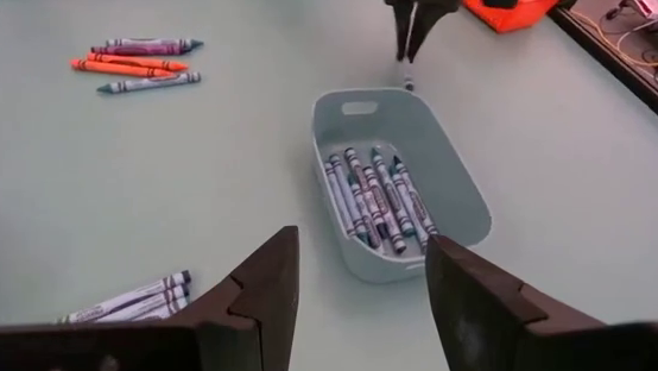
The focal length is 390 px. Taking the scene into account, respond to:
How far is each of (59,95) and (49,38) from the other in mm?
84

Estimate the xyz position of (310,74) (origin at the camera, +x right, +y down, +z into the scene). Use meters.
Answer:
(-0.019, -0.118, 0.411)

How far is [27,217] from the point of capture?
26.5 cm

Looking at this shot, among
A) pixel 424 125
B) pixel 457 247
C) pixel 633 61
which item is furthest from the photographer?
pixel 633 61

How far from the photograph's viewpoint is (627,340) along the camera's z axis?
43mm

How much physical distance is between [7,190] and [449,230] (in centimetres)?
32.7

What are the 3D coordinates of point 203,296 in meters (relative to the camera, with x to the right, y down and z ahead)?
(-0.022, 0.020, 0.069)

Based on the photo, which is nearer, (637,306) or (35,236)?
(35,236)

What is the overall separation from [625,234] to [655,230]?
0.039m

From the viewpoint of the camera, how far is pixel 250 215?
11.71 inches

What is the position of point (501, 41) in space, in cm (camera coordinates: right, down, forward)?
(24.0, -20.0, 52.7)

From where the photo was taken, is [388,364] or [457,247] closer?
[457,247]

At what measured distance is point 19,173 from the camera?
0.284m

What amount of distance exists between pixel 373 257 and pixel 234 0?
0.384 metres

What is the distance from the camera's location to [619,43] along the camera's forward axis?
8.198ft

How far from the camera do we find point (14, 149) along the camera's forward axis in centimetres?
29.5

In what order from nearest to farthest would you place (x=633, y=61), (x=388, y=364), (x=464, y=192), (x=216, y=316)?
1. (x=216, y=316)
2. (x=388, y=364)
3. (x=464, y=192)
4. (x=633, y=61)

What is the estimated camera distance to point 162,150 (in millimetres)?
320

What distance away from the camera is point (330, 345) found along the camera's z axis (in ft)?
0.820

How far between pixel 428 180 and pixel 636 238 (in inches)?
8.25

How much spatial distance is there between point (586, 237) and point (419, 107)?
0.192 metres

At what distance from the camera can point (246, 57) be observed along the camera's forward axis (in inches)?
16.13

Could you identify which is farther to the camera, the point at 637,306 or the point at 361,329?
the point at 637,306
